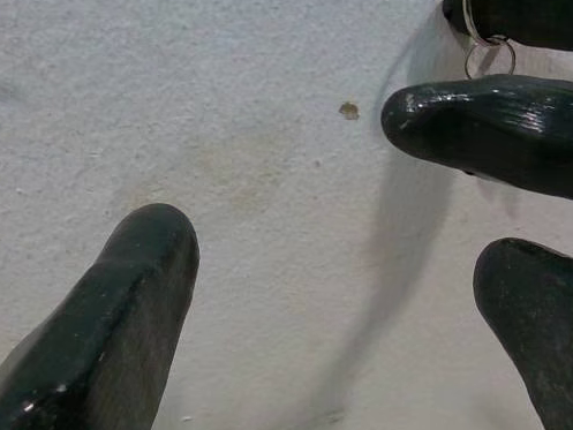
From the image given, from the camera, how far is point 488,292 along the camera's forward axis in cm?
10.0

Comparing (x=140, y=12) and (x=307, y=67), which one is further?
(x=307, y=67)

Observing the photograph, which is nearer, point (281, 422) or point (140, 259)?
point (140, 259)

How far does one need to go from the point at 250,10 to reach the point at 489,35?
8.8 cm

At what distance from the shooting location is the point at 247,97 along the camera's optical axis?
173 millimetres

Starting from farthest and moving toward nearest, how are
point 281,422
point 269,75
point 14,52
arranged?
point 281,422, point 269,75, point 14,52

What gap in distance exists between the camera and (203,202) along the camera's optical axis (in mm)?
188

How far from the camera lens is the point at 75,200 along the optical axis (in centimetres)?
17.4

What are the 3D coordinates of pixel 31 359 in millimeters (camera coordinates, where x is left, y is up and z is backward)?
(32, -18, -59)

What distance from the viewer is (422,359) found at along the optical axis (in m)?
0.267

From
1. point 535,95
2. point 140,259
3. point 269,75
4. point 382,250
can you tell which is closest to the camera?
point 140,259

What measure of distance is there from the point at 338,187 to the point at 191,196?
62 mm

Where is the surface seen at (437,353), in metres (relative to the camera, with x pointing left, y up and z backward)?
(-0.088, -0.081, -0.268)

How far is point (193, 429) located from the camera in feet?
0.796

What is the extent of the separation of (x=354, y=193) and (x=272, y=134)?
47 millimetres

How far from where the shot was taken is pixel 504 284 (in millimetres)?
94

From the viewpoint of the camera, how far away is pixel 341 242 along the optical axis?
0.216 metres

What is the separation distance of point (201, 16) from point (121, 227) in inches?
3.71

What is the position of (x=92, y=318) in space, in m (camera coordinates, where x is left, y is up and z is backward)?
(0.026, -0.014, -0.064)

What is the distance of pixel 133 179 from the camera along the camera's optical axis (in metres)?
0.176

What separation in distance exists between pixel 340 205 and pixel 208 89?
3.00 inches

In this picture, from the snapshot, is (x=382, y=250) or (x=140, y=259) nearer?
(x=140, y=259)

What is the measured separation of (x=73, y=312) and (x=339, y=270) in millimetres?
168
